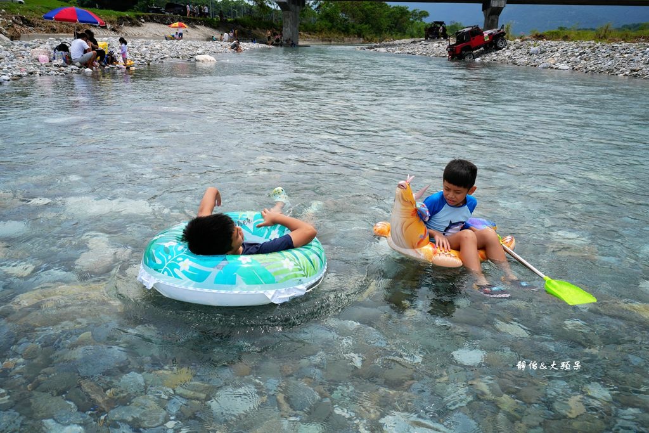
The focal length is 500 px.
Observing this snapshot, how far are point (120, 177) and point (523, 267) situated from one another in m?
4.59

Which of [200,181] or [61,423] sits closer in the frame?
[61,423]

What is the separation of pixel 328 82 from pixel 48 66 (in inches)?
362

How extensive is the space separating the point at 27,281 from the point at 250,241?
1.64m

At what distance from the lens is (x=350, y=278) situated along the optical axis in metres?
3.88

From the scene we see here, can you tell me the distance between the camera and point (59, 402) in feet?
8.40

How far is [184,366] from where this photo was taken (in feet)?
9.36

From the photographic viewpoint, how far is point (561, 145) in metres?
8.41

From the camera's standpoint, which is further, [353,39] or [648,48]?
[353,39]

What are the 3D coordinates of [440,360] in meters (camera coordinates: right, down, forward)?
(0.69, 0.86, 2.97)

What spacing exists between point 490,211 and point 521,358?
8.47 ft

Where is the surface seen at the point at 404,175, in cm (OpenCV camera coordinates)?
(105, -54, 651)

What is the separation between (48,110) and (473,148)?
8022 millimetres

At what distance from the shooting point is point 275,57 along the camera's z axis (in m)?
30.7

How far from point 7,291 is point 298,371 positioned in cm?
223

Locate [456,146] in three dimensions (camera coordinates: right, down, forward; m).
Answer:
(2.14, -1.14, 8.12)

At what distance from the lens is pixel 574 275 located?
4023 mm

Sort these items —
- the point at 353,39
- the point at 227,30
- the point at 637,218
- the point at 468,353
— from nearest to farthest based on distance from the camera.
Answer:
the point at 468,353 → the point at 637,218 → the point at 227,30 → the point at 353,39

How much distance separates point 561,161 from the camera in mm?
7355

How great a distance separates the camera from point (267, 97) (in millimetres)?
12977

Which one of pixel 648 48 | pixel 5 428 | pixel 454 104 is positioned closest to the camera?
pixel 5 428

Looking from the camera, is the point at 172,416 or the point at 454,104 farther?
the point at 454,104

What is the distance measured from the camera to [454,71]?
23125 millimetres
